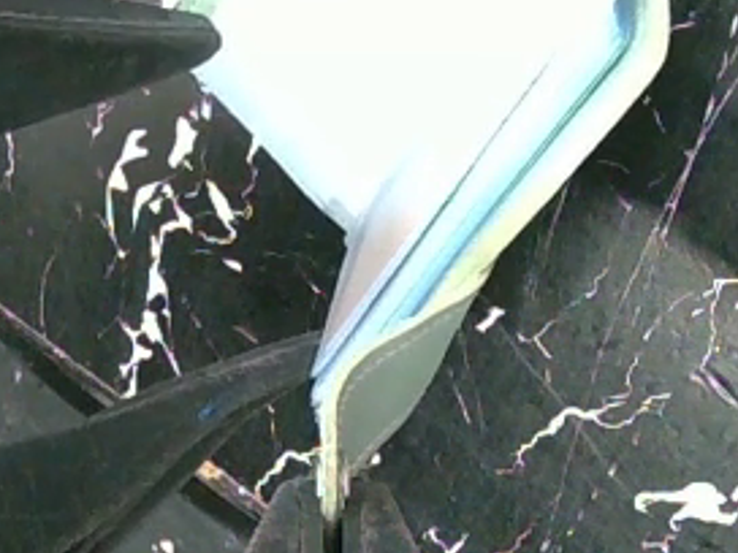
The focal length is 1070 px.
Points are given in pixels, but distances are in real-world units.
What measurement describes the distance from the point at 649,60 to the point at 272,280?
5.68 inches

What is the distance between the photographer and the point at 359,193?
0.25 meters

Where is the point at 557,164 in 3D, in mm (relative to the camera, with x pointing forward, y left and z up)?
(160, -28, 16)

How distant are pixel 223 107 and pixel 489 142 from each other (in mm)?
128

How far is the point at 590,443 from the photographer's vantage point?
246 millimetres

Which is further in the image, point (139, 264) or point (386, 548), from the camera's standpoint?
point (139, 264)

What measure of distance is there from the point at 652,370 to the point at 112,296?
166 mm

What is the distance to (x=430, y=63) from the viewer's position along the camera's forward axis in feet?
0.76

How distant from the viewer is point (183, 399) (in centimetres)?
19.3

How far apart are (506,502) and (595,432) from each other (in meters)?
0.03

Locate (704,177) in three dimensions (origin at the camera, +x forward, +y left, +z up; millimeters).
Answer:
(218, -68, 20)

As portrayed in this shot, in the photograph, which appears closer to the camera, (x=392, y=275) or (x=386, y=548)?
(x=386, y=548)

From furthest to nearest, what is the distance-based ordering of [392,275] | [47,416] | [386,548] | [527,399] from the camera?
[47,416], [527,399], [392,275], [386,548]

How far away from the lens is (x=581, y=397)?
24.4 cm

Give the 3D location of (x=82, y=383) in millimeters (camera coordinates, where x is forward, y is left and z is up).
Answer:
(341, 93, -35)

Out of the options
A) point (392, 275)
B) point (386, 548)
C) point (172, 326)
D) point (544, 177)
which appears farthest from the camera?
point (172, 326)

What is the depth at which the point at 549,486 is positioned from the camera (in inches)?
10.01

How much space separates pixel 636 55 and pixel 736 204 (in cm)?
6.6

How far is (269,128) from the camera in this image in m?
0.26

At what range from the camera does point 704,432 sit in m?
0.23

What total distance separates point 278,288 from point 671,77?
4.61 inches

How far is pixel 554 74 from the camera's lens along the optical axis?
0.16 m

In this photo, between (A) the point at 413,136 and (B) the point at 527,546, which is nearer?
(A) the point at 413,136
